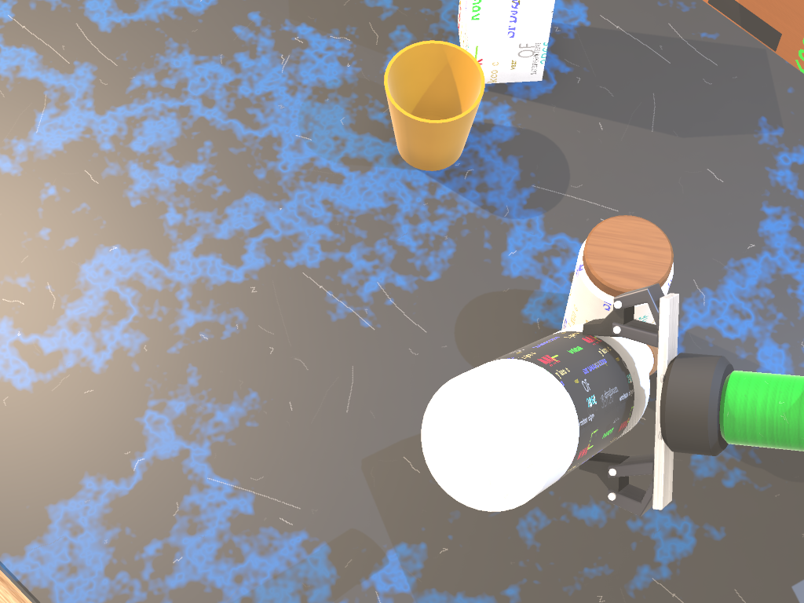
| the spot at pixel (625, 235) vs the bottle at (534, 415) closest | The bottle at (534, 415). |
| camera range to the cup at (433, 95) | 1.53 m. |
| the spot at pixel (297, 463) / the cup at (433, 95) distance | 0.37 m. |
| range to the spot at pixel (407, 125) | 1.46 m. |
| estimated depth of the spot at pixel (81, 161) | 1.53 m. |
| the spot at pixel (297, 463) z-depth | 1.39 m. |
